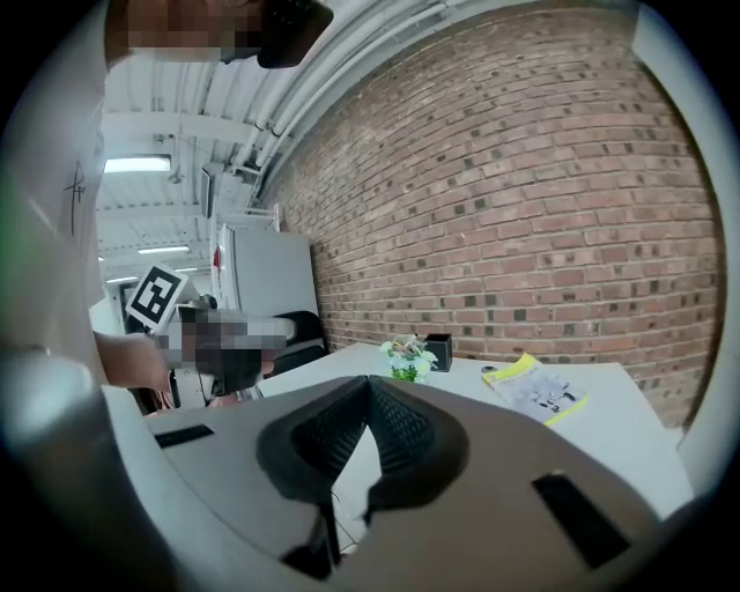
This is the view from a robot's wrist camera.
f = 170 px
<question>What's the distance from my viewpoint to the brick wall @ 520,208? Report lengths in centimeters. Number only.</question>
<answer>35</answer>
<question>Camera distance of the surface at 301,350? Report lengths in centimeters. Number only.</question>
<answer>82</answer>
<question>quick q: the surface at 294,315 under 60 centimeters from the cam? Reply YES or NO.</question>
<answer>NO</answer>
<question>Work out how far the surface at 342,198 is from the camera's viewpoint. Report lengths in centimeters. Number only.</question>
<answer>76</answer>
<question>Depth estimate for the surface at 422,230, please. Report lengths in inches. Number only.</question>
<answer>22</answer>
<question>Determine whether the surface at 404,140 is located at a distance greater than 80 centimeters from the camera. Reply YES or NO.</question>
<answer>NO</answer>
